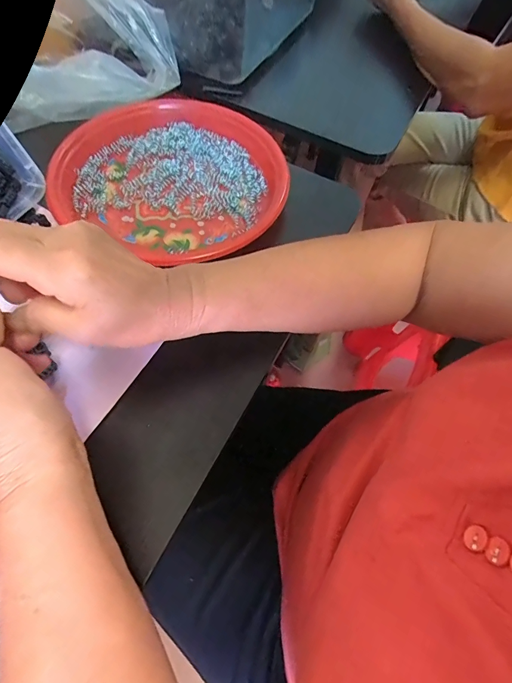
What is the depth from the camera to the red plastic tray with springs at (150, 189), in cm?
38.8
